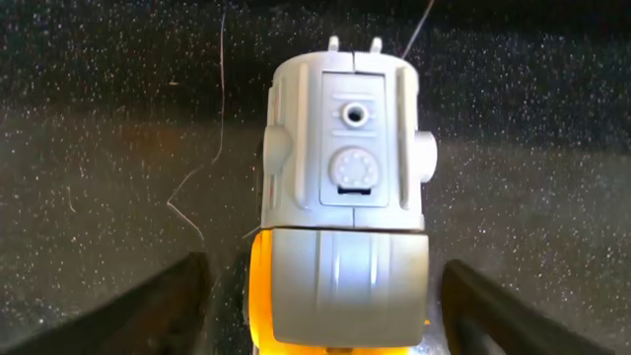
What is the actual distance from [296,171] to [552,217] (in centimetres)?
14.6

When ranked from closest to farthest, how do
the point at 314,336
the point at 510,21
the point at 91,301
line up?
the point at 314,336 → the point at 91,301 → the point at 510,21

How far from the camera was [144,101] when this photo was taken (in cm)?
15.7

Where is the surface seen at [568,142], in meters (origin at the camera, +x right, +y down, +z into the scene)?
(0.137, -0.019, 0.166)

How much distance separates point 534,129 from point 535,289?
3.18 inches

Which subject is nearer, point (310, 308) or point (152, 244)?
point (310, 308)

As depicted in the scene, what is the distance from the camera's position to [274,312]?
0.258ft

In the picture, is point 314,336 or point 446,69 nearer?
point 314,336

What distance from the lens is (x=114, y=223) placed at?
144mm

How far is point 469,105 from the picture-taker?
0.17 m

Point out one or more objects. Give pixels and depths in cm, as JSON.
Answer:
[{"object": "robot toy", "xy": [345, 197], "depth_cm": 8.2}, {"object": "black desk", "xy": [99, 148], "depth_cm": 15.0}]

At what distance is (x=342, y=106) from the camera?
87 mm

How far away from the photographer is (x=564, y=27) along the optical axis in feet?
0.59

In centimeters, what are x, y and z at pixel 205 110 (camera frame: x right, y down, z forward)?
(-5.1, -3.3, 15.7)

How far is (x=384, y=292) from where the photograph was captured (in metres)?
0.08

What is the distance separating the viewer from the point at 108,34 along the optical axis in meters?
0.16

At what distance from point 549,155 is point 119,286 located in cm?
21.7

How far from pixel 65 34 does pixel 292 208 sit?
0.542 feet
